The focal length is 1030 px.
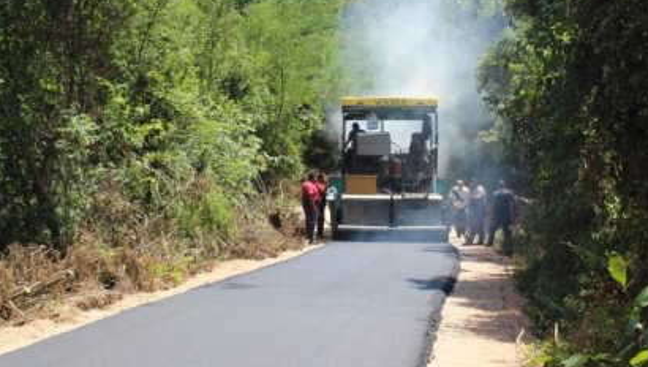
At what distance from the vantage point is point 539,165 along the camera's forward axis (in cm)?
934

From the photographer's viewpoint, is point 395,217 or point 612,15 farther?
point 395,217

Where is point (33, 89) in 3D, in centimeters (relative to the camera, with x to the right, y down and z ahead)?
(-466, -151, 1650)

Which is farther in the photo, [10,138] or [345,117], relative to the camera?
[345,117]

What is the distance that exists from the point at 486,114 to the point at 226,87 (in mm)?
10819

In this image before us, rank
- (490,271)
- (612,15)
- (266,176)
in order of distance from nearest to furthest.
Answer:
(612,15)
(490,271)
(266,176)

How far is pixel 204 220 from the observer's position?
18.9 meters

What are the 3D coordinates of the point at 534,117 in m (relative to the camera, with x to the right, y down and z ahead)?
(2.13, -0.66, 10.40)

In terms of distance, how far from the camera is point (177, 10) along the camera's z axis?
2051cm

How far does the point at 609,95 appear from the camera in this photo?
631cm

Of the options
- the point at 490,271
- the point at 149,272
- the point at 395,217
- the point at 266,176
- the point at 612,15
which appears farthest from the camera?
the point at 266,176

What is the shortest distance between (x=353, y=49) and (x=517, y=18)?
26892 millimetres

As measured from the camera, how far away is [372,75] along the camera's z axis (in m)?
43.5

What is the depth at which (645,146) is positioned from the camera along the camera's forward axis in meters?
6.25

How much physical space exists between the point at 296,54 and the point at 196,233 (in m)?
15.7

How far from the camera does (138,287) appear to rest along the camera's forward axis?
48.4 feet

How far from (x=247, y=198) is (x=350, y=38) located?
79.1ft

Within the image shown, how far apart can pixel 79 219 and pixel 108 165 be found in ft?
5.13

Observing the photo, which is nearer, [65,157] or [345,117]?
[65,157]

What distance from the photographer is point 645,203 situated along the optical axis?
620 centimetres

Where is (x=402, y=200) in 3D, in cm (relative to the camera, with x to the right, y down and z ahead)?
(195, 41, 2555)

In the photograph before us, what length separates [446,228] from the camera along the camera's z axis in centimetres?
2581

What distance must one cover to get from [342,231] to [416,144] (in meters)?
3.03
